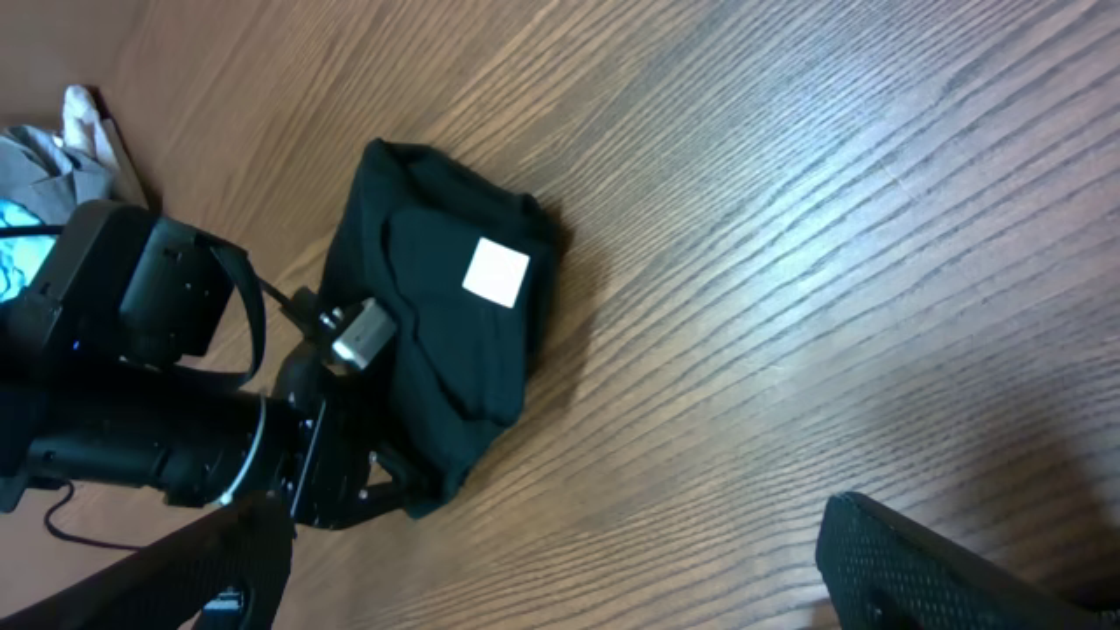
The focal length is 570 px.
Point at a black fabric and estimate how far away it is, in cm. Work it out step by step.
Location: (441, 391)
Edges: (385, 467), (471, 173)
Span in pixels = sqrt((471 - 385)^2 + (467 - 173)^2) = 306 px
Physical span: about 19.1 cm
Distance = focal length * physical span / span in pixels = 570 * 19.1 / 306 = 35.6 cm
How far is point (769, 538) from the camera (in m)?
0.280
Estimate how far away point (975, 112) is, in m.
0.227
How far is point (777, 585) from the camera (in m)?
0.279
